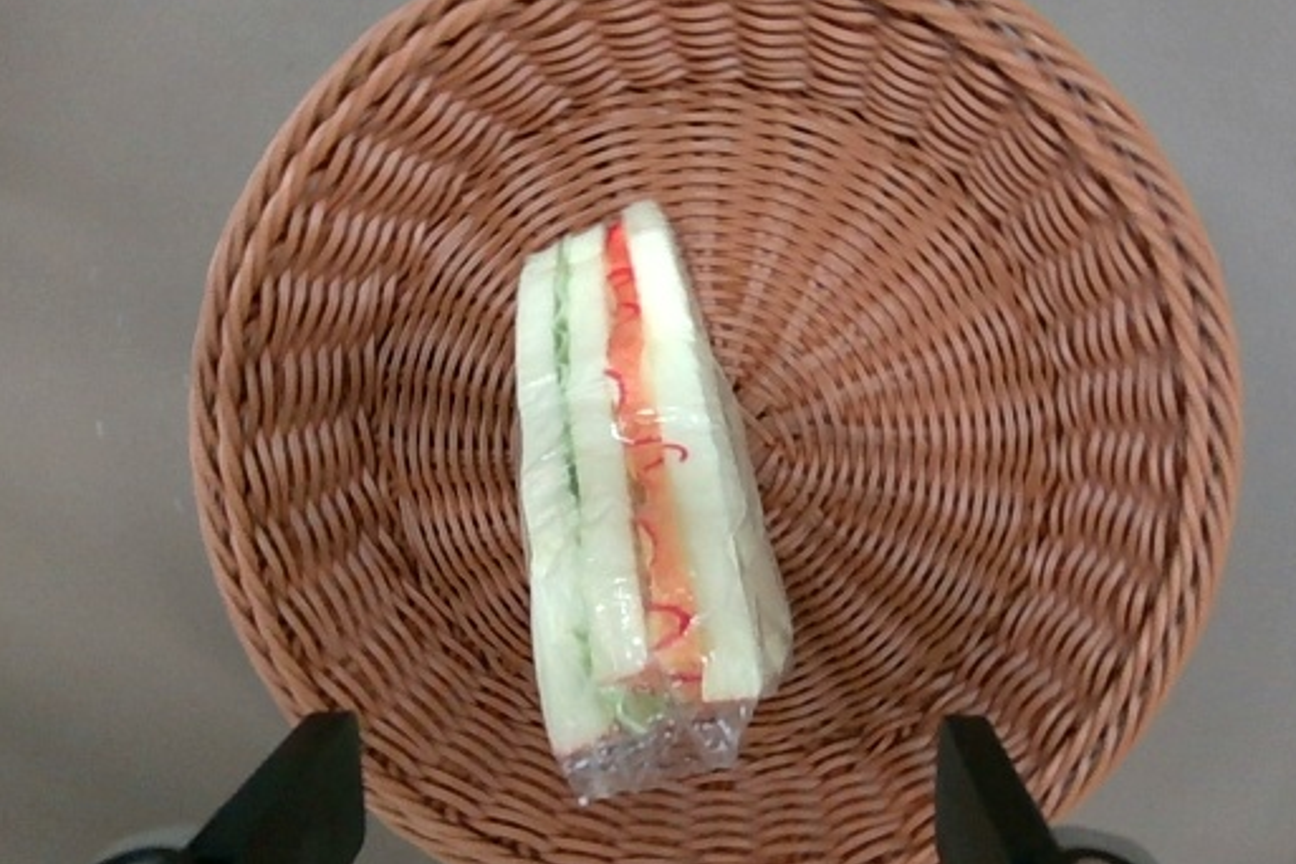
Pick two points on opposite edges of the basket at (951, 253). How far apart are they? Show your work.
Physical size: about 29.2 cm
Edges: (275, 693), (1155, 147)
Size in pixels = sqrt((1155 - 275)^2 + (693 - 147)^2) = 1036 px
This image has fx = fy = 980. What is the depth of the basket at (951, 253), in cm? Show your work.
Distance from the camera = focal length * physical size / size in pixels = 980 * 29.2 / 1036 = 27.6 cm
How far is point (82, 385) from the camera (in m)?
0.331
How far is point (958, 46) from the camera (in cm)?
25.5
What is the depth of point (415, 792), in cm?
29.9
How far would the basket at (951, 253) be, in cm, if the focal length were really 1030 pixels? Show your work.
Distance from the camera = focal length * physical size / size in pixels = 1030 * 29.2 / 1036 = 29.0 cm
